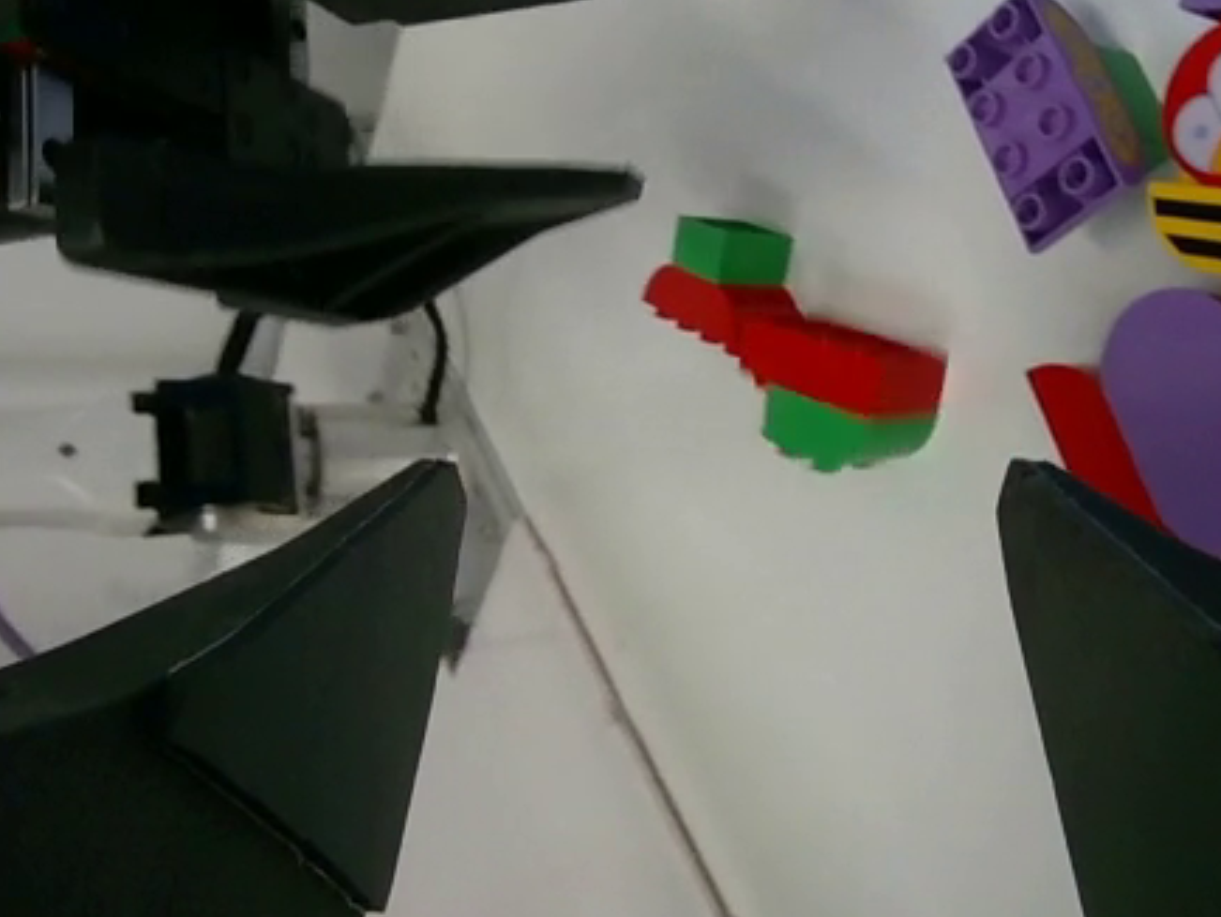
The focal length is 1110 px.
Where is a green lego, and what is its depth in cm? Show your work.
Position in the image: (825, 437)
Endpoints: (767, 424), (917, 449)
Size in the image = √((917 - 767)² + (449 - 424)²) = 152 px
True size ≈ 5.1 cm
Depth = focal length · true size / size in the image = 1110 · 5.1 / 152 = 37.2 cm
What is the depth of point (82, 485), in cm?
50.5
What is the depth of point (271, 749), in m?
0.09
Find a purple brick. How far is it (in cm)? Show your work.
Position in the image: (1056, 130)
Endpoints: (984, 141), (1108, 82)
Size in the image = √((1108 - 984)² + (141 - 82)²) = 137 px
True size ≈ 3.4 cm
Depth = focal length · true size / size in the image = 1110 · 3.4 / 137 = 27.5 cm
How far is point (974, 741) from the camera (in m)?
0.34
